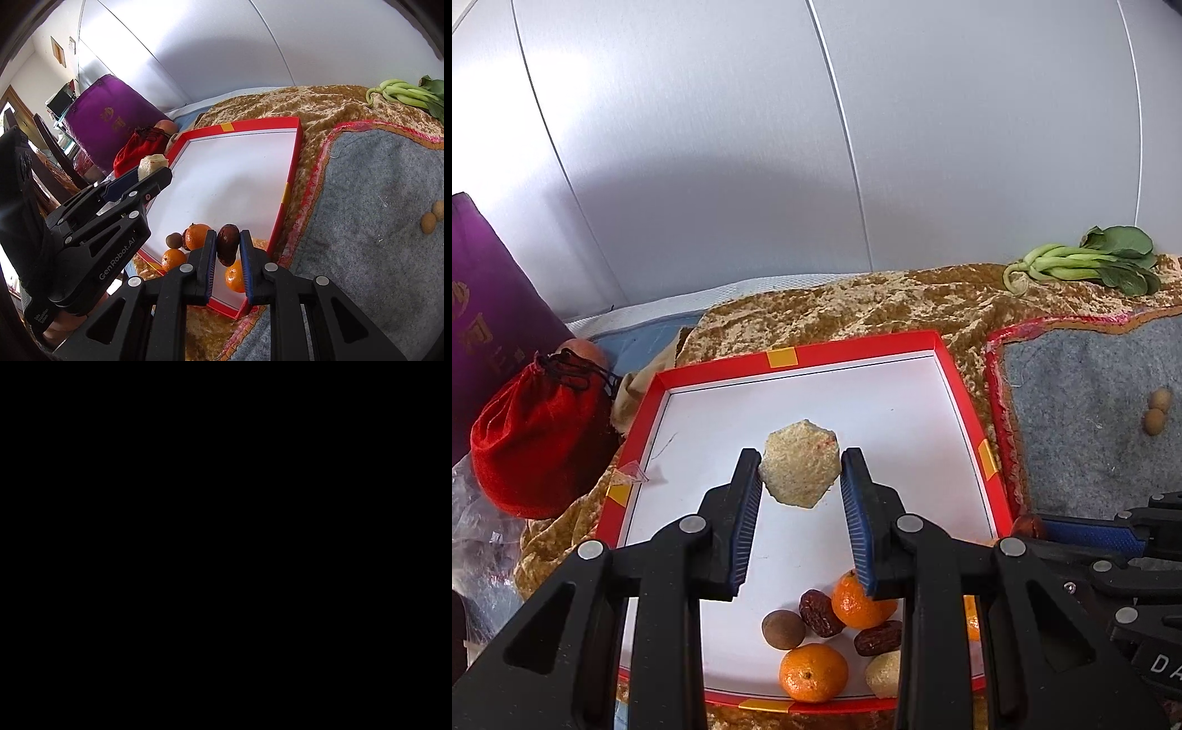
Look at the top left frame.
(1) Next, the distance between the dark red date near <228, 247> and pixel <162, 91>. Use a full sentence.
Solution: distance from the dark red date near <228, 247> to pixel <162, 91> is roughly 27.1 inches
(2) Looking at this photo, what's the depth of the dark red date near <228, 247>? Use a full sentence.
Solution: From the lens, the dark red date near <228, 247> is about 4.5 inches away.
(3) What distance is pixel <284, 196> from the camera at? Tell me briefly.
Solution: Pixel <284, 196> lies at roughly 6.5 inches from the camera.
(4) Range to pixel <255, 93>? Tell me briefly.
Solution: Pixel <255, 93> is at a depth of 14.0 inches.
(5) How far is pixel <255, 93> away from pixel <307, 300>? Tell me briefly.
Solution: The Euclidean distance from pixel <255, 93> to pixel <307, 300> measures 16.1 inches.
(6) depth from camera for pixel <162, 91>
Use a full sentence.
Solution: The estimated depth of pixel <162, 91> from the camera is 22.5 inches.
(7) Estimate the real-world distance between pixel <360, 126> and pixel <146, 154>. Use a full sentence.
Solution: The actual distance between pixel <360, 126> and pixel <146, 154> is close to 15.9 inches.
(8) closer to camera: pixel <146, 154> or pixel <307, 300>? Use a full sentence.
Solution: When pixel <146, 154> and pixel <307, 300> are compared by distance to the camera, the closer is pixel <307, 300>.
